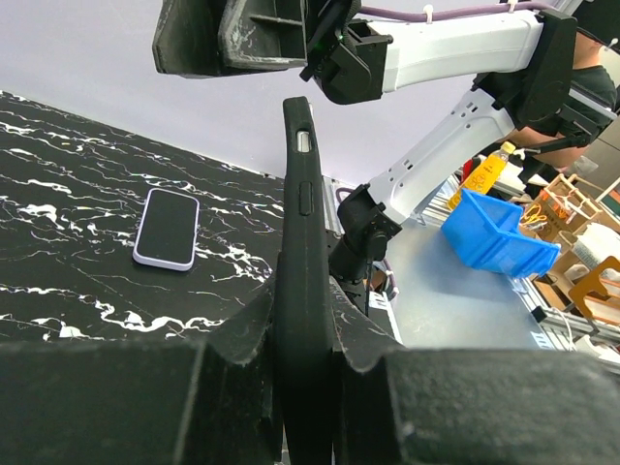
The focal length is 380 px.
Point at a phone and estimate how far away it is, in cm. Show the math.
Position in the image: (169, 223)
Opposite edges: (139, 224), (196, 235)
Size in pixels = √((196 - 139)² + (235 - 224)²) = 58 px
Physical size ≈ 7.7 cm
Distance from the camera = focal length · physical size / size in pixels = 380 · 7.7 / 58 = 50.4 cm
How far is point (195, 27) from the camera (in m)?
0.212
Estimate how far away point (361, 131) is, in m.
0.827
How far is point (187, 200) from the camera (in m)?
0.592
